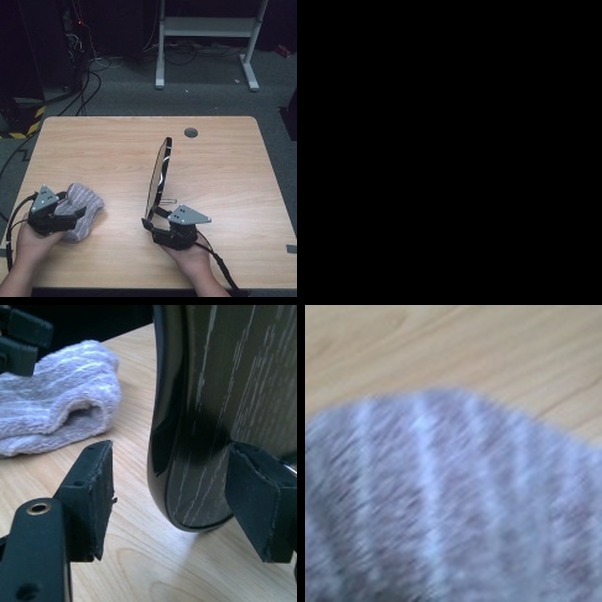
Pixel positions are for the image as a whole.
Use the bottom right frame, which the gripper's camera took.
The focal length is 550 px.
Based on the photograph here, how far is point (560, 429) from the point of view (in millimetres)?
228

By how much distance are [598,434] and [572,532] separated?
57mm

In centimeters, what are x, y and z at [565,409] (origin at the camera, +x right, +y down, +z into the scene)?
(4.8, -1.9, 23.8)

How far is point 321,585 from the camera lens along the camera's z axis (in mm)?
155

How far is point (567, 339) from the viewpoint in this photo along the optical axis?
0.272 m

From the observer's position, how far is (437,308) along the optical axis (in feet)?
0.938

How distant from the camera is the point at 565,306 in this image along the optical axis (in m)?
0.292

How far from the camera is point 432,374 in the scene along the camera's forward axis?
25.1 centimetres

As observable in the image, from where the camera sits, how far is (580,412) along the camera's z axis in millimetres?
237

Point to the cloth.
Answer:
(457, 499)

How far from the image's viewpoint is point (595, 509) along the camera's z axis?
195 mm

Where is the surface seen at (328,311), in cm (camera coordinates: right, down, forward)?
(-6.4, -7.3, 28.1)
